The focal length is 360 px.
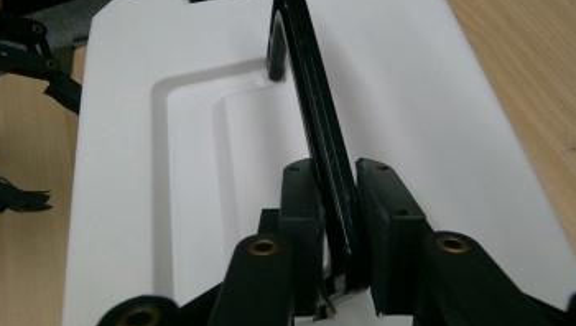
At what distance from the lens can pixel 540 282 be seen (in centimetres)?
9.6

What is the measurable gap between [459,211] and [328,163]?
6.1 cm

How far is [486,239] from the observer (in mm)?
108

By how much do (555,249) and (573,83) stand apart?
266mm

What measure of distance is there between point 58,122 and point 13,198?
0.527 ft

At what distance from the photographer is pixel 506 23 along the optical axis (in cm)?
33.0

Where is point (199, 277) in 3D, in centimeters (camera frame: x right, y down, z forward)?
(-3.0, 3.9, 12.3)

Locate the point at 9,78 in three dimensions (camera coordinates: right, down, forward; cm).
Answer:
(-28.6, -8.7, 37.9)

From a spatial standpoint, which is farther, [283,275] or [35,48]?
[35,48]

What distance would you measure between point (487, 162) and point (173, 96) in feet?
0.463

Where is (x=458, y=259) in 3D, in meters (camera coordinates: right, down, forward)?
(0.031, 0.017, 0.063)

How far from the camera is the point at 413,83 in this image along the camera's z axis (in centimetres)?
15.6

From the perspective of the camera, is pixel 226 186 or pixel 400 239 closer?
pixel 400 239

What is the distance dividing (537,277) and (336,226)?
62 millimetres

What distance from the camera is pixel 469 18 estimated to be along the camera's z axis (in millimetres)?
339

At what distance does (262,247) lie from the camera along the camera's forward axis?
0.070 m

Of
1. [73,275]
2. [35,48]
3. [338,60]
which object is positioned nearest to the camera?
[73,275]

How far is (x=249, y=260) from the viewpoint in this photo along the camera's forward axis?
0.065 m

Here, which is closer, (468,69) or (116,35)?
(468,69)

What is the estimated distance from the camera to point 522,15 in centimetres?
33.1

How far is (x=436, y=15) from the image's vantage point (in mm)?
168

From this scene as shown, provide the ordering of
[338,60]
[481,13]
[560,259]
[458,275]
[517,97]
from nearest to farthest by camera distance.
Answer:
[458,275], [560,259], [338,60], [517,97], [481,13]

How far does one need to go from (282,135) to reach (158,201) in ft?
0.188
